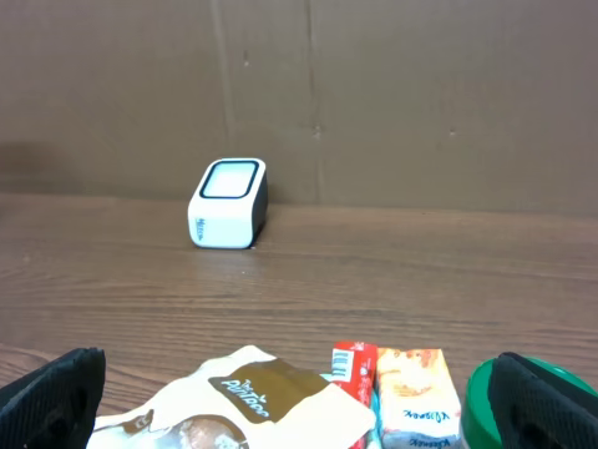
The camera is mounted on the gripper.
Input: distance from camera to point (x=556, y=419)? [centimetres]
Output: I'd estimate 7.1 centimetres.
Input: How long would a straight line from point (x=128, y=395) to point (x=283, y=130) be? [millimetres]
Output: Straight line: 426 millimetres.
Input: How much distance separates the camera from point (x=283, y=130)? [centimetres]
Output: Looks like 62.3 centimetres.
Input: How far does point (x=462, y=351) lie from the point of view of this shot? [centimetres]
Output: Around 34.4 centimetres.
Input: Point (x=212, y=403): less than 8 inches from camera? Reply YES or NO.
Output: NO
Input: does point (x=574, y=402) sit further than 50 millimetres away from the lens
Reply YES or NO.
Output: YES
